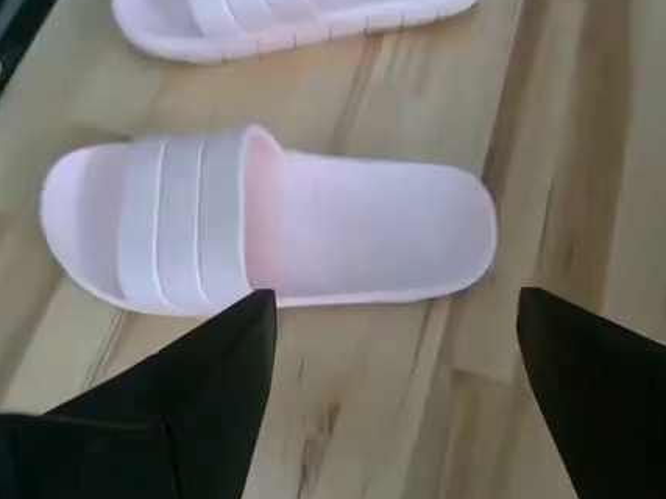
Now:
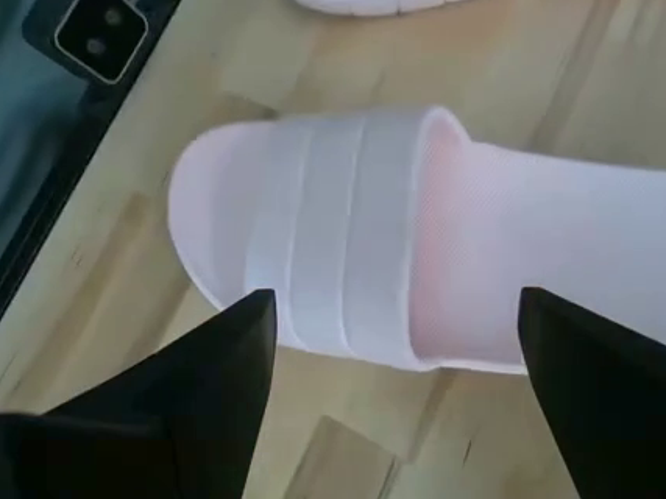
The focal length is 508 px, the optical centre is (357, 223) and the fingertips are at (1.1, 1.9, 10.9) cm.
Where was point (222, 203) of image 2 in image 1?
[91, 208]
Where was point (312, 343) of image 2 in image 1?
[180, 304]
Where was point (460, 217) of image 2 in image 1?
[279, 204]
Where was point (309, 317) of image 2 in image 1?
[175, 286]
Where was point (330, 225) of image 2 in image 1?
[185, 216]
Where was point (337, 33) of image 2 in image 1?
[175, 76]
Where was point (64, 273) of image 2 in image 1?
out of view
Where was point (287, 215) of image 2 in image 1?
[150, 214]
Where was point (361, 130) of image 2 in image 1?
[201, 145]
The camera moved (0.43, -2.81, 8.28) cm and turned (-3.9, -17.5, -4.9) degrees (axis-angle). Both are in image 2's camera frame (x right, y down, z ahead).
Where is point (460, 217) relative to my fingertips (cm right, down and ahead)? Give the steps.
Match in image 1: (279, 204)
Lens distortion: small
With the camera's turn undone = (279, 204) rotated by (3.9, 17.5, 4.9) degrees = (439, 169)
Shift in y = 169 - 217 = -48 px
Pixels from centre = 169 - 223 = -54 px
Depth = (focal length * move down - pixels from centre * move ahead) / shift = (508 * (-2.81) - (-54) * 8.28) / (-48) = (-1427.48 - (-447.12)) / (-48) = -980.36 / (-48) = 20.4 cm
Right of the camera = (x - centre x) * depth / focal length = (460 - 357) * 20.4 / 508 = 4.1 cm
Down from the camera = (y - centre y) * depth / focal length = (217 - 223) * 20.4 / 508 = -0.2 cm
From the fingertips = (right, down, depth) - fingertips = (4.1, -0.2, 20.4) - (1.1, 1.9, 10.9) = (3.0, -2.1, 9.5) cm
Between the fingers? no
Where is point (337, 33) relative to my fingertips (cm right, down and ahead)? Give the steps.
Match in image 1: (175, 76)
Lens distortion: small, but the shift is too small to rely on once the turn is undone
Estimated depth ≈ 26.8 cm
Right of the camera = (x - centre x) * depth / focal length = (337 - 357) * 26.8 / 508 = -1.1 cm
Down from the camera = (y - centre y) * depth / focal length = (33 - 223) * 26.8 / 508 = -10.0 cm
From the fingertips = (right, down, depth) - fingertips = (-1.1, -10.0, 26.8) - (1.1, 1.9, 10.9) = (-2.2, -11.9, 15.9) cm
Between the fingers? no
